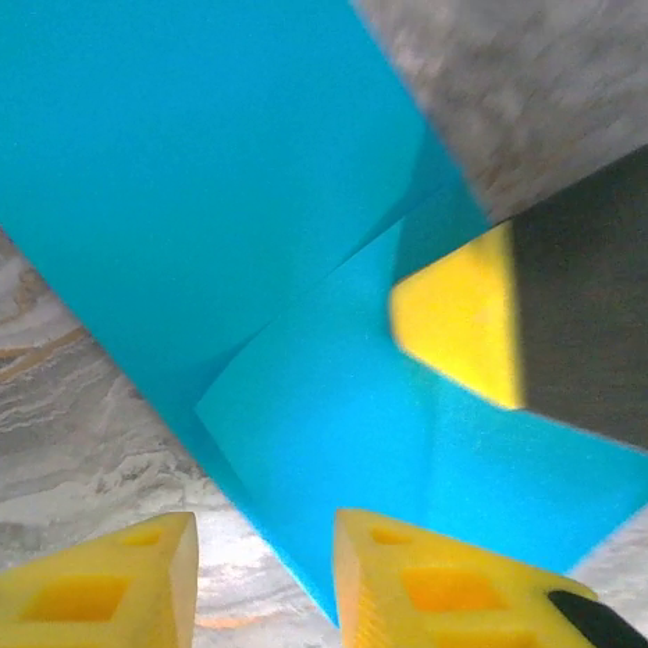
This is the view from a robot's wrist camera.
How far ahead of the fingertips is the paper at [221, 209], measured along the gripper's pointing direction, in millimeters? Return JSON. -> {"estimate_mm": 58}
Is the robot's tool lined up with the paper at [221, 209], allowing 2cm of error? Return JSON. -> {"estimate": false}
